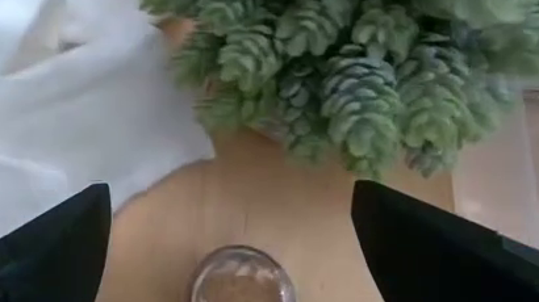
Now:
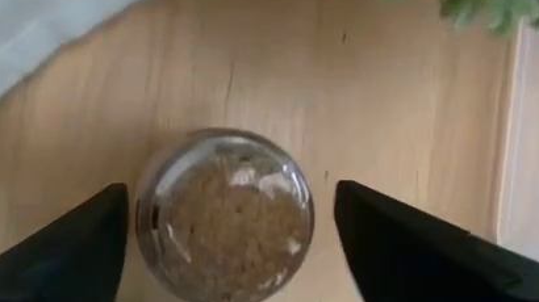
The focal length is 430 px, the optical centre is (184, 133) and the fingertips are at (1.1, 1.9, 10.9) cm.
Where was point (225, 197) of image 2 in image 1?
[235, 284]
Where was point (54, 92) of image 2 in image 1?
[127, 226]
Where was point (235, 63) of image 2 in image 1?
[249, 207]
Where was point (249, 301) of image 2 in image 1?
out of view
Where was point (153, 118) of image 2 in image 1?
[194, 243]
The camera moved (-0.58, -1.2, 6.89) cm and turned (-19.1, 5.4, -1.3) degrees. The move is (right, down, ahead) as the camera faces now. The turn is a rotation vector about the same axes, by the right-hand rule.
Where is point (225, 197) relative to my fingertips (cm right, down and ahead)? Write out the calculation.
Same point in image 1: (235, 284)
Lens distortion: small
Without the rotation = (235, 284) rotated by (19.1, -5.4, 1.3) degrees = (191, 135)
Parallax in y = 135 - 197 = -62 px
Pixels from centre = 135 - 133 = 2 px
Depth = (focal length * move down - pixels from centre * move ahead) / parallax = (430 * (-1.2) - 2 * 6.89) / (-62) = (-516 - 13.78) / (-62) = -529.78 / (-62) = 8.5 cm
Right of the camera = (x - centre x) * depth / focal length = (225 - 184) * 8.5 / 430 = 0.8 cm
Down from the camera = (y - centre y) * depth / focal length = (197 - 133) * 8.5 / 430 = 1.3 cm
Offset = (right, down, depth) - fingertips = (0.8, 1.3, 8.5) - (1.1, 1.9, 10.9) = (-0.3, -0.6, -2.4) cm
Would the fingertips close on that exact spot? maybe
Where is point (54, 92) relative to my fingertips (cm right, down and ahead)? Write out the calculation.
Same point in image 1: (127, 226)
Lens distortion: small
Without the rotation = (127, 226) rotated by (19.1, -5.4, 1.3) degrees = (85, 79)
Parallax in x = 85 - 54 = 31 px
Pixels from centre = 85 - 184 = -99 px
Depth = (focal length * move right - pixels from centre * move ahead) / parallax = (430 * (-0.58) - (-99) * 6.89) / 31 = (-249.4 - (-682.11)) / 31 = 432.71 / 31 = 14.0 cm
Right of the camera = (x - centre x) * depth / focal length = (54 - 184) * 14.0 / 430 = -4.2 cm
Down from the camera = (y - centre y) * depth / focal length = (92 - 133) * 14.0 / 430 = -1.3 cm
Offset = (right, down, depth) - fingertips = (-4.2, -1.3, 14.0) - (1.1, 1.9, 10.9) = (-5.3, -3.2, 3.1) cm
Would the fingertips close on that exact spot? no
